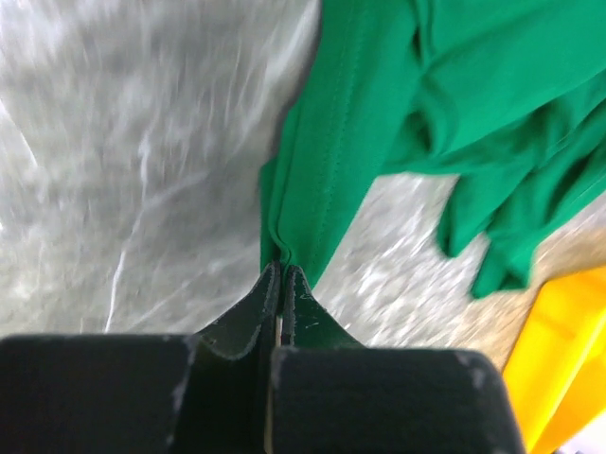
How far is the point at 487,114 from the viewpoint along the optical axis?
16.9 cm

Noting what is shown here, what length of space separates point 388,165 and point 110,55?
13.0 cm

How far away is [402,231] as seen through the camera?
0.786 feet

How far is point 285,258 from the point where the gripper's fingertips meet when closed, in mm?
6

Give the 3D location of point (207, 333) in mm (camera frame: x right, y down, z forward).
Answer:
(-21, 23, 81)

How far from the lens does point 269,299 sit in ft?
0.345

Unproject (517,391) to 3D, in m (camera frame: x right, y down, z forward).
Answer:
(0.246, 0.185, 0.418)

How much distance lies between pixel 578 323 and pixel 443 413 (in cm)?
41.6

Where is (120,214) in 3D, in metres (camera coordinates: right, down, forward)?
(-0.072, -0.006, 0.147)

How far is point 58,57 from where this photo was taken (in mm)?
118

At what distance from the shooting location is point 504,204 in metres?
0.266

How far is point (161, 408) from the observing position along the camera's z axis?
3.1 cm

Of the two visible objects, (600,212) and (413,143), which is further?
(600,212)

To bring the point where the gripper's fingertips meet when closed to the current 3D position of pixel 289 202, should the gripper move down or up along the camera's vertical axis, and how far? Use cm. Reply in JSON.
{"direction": "up", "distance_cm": 2.9}

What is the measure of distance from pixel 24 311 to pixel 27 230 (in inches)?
1.37

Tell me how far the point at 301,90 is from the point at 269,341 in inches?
4.80

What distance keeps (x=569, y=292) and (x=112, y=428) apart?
44.4cm

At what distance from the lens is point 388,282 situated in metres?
0.254

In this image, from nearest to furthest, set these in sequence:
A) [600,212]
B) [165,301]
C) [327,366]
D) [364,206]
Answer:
[327,366], [165,301], [364,206], [600,212]

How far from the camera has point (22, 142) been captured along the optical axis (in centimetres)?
12.2

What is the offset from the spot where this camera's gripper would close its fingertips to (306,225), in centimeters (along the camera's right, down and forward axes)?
(0.8, -1.9, 0.3)

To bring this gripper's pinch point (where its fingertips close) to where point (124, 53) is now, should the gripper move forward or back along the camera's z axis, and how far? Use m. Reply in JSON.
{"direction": "back", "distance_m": 0.023}

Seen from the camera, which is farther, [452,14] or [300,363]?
[452,14]

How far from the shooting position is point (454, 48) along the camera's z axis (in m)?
0.159

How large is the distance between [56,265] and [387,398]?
0.152 meters

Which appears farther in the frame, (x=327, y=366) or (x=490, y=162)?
(x=490, y=162)

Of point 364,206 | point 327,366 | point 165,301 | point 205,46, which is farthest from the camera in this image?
point 364,206
